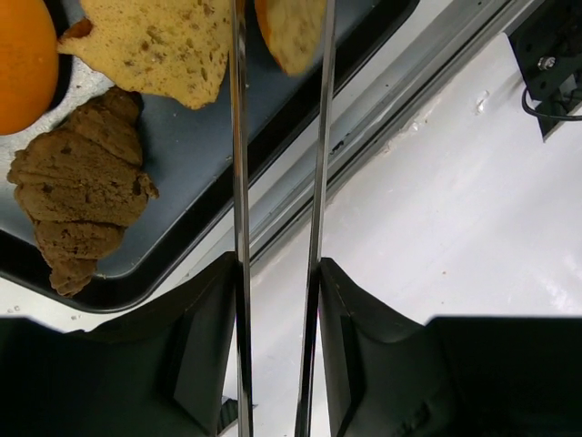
| end effector lateral offset to the tray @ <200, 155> (centimeters) | 6 left |
| remaining end effector advance to the smaller slice @ <291, 32> (centimeters) | 14 |
| sideways move to the larger slice @ <155, 41> (centimeters) | 7 left |
| claw tip to the dark brown croissant distance (centimeters) | 12 |
| the larger slice @ <155, 41> depth value (centimeters) | 20 |
